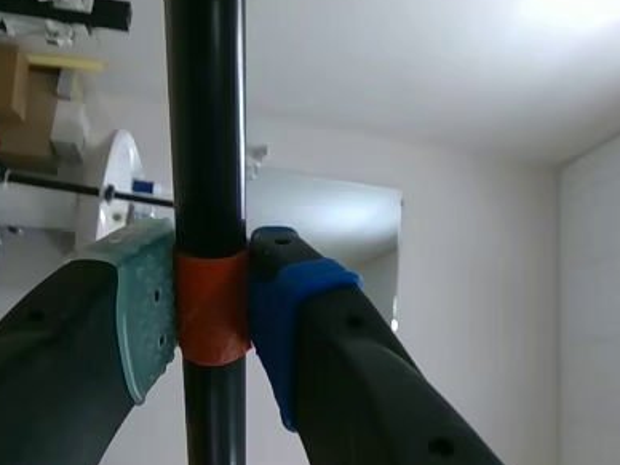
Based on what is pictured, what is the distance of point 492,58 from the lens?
1942 mm

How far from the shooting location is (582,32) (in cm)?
176.8

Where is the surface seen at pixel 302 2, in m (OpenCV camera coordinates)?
(-0.022, -0.657, 1.780)

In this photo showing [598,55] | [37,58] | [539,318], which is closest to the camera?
[598,55]

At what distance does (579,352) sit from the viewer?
2.395 metres

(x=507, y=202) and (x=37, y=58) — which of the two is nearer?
(x=37, y=58)

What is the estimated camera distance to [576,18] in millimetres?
1708

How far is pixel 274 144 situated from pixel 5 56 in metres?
1.036

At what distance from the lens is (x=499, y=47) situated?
1.882 m

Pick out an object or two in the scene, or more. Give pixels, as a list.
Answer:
- rod [200,39]

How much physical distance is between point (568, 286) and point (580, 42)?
106.1cm

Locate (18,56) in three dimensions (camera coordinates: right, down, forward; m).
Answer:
(-0.978, -0.591, 2.029)

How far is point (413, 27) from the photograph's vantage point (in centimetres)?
184.1

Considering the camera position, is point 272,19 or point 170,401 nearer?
point 272,19

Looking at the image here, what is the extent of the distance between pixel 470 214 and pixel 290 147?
787 millimetres

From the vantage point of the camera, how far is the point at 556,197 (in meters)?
2.668

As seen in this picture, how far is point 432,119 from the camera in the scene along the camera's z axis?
237.4 centimetres

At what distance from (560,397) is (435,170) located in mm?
1015
